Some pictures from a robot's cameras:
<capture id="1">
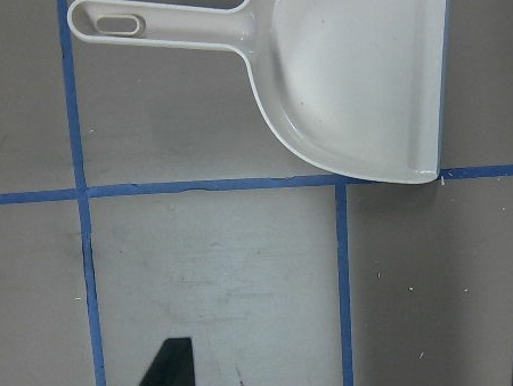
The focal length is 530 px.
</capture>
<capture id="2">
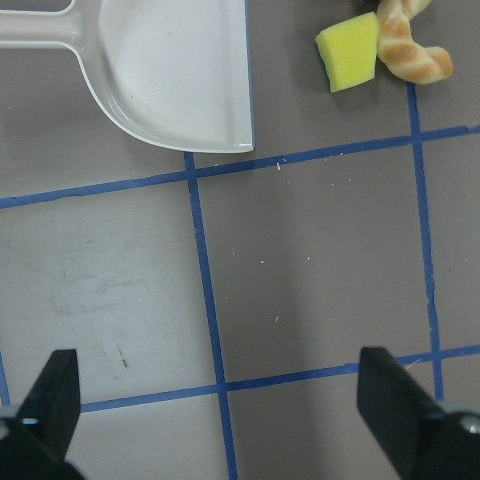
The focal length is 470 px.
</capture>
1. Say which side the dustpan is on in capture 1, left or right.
right
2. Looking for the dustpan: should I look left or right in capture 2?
left
